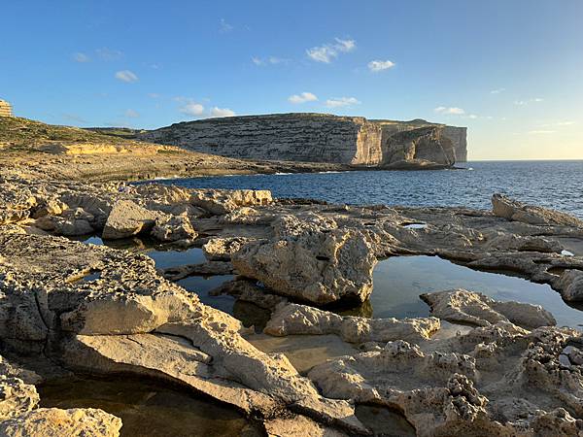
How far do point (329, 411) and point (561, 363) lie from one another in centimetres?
345

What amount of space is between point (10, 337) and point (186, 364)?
10.3 ft

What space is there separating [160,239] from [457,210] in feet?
61.7

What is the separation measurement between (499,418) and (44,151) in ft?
204

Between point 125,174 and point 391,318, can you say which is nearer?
point 391,318

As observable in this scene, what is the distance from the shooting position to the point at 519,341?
6.44 m

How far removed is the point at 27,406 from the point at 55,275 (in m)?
3.88

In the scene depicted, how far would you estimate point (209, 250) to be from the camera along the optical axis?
12.9 meters

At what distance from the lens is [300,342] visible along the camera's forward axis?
296 inches

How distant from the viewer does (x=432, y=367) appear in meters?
5.83

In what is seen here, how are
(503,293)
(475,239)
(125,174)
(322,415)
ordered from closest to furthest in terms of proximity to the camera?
(322,415) < (503,293) < (475,239) < (125,174)

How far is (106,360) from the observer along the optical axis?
597 centimetres

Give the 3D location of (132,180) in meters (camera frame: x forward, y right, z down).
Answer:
(57.47, -24.07, -5.81)

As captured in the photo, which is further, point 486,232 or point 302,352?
point 486,232

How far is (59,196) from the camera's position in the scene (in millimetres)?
20250

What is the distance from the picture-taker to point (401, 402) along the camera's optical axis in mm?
5320

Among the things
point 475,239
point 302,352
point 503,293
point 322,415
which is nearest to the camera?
point 322,415

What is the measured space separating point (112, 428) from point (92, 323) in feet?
8.39

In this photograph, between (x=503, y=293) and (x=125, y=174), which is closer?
(x=503, y=293)

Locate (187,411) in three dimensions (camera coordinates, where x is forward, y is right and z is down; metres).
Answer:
(5.31, -1.46, 2.70)

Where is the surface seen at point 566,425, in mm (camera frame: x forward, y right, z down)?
(4379, 3180, 2395)

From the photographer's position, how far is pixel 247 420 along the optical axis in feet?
16.8

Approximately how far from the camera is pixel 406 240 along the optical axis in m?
16.0
